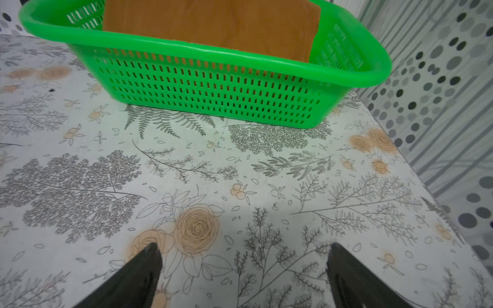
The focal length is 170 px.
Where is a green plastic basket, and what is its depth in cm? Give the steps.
Pixel: (175, 75)
Edges: (84, 64), (391, 64)
Span in the image = 391 - 84 = 307 px
Real span ≈ 31.9 cm
Depth = focal length × real span / span in the image = 170 × 31.9 / 307 = 17.7 cm
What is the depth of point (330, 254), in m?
0.09
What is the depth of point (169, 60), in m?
0.17
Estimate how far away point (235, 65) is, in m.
0.16
